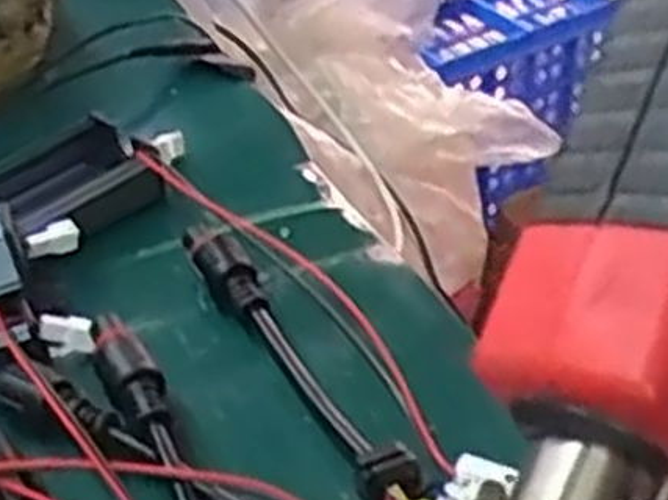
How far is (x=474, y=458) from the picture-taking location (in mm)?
252

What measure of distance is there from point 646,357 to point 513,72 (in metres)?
0.985

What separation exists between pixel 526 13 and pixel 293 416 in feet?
3.162

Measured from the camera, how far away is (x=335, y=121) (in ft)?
2.522

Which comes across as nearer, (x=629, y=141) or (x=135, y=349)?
(x=629, y=141)

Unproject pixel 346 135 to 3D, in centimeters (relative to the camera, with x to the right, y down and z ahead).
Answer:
(0.7, -6.8, 75.2)

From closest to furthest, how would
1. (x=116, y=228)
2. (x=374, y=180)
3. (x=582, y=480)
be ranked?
1. (x=582, y=480)
2. (x=116, y=228)
3. (x=374, y=180)

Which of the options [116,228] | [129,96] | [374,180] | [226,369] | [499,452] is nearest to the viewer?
[499,452]

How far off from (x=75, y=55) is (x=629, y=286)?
0.253 meters

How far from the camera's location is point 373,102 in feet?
2.520

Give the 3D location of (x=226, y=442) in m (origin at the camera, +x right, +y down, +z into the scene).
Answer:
(-0.022, 0.040, 0.260)

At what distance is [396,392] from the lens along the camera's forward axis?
27.5 centimetres

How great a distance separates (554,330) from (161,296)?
0.165 m

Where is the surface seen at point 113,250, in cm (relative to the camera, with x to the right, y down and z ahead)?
(-5.5, 0.0, 31.2)

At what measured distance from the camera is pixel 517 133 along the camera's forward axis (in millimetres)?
780

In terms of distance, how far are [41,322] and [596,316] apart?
0.159 meters

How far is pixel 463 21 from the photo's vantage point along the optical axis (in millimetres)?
1108

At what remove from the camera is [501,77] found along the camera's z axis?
1106 mm

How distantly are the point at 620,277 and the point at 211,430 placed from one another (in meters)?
0.134

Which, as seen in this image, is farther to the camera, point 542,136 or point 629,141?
point 542,136

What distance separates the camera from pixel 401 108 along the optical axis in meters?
0.770

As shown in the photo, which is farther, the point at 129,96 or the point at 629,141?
the point at 129,96

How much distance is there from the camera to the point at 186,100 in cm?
38.0
